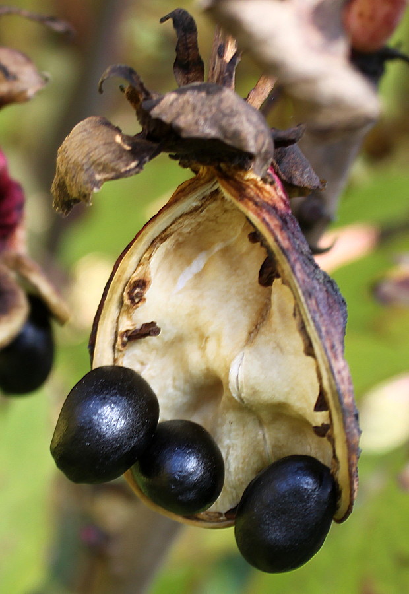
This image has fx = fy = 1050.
the surface at (181, 464) / the glossy black seed at (105, 424) distance - 0.009 metres
the surface at (288, 445) / the withered leaf at (213, 124) distance - 0.037 metres
farther target (the surface at (156, 269), the withered leaf at (213, 124)) - The surface at (156, 269)
distance the surface at (156, 269) to the surface at (181, 196) - 0.011 metres
